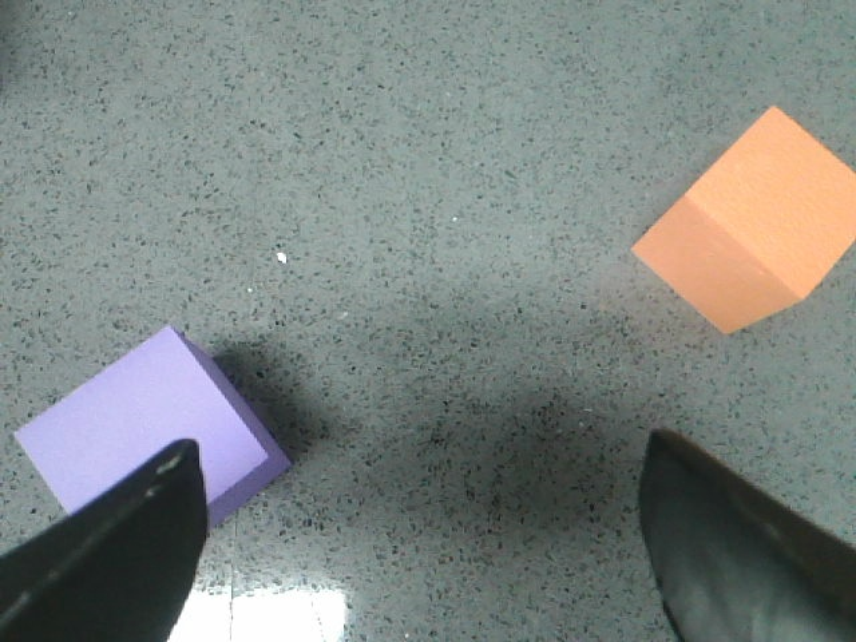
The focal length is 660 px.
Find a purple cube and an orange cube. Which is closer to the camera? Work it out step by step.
Purple cube: pixel (165, 393), depth ≈ 22.8 cm
Orange cube: pixel (763, 226), depth ≈ 26.0 cm
Compare the depths: 22.8 < 26.0
Answer: purple cube
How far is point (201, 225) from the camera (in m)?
0.31
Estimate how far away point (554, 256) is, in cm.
31.6
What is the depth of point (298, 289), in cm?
30.3
